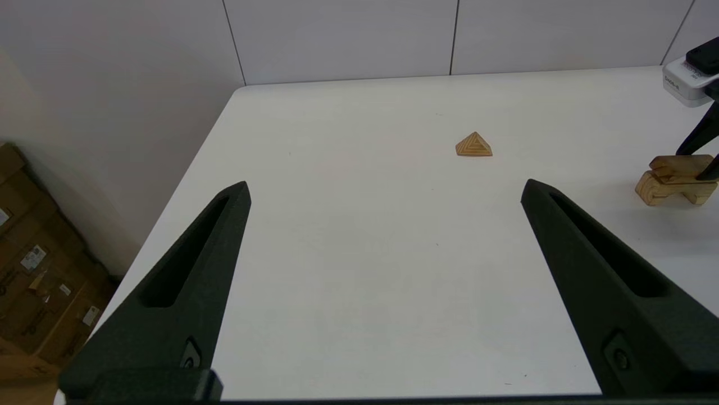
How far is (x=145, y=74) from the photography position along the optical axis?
689 millimetres

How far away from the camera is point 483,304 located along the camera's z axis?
0.32 metres

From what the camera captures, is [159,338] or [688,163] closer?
[159,338]

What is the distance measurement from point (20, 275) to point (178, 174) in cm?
49.0

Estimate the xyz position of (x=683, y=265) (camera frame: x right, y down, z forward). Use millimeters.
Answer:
(307, 56, 346)

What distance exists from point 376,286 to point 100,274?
1224 mm

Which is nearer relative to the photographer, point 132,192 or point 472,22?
point 472,22

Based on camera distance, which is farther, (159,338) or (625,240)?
(625,240)

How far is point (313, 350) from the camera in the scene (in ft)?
0.98

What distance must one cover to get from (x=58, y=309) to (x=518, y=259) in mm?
1243

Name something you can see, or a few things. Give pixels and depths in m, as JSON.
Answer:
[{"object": "arched block", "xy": [671, 190], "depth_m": 0.393}]

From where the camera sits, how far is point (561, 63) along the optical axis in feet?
2.25

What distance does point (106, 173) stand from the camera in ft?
2.83

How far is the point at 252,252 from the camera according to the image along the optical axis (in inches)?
14.93

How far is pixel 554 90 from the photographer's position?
2.085 ft

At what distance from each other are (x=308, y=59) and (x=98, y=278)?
1.04 m

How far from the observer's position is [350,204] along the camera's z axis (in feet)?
1.42

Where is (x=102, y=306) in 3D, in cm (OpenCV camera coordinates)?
(-87.4, 33.2, 119.7)
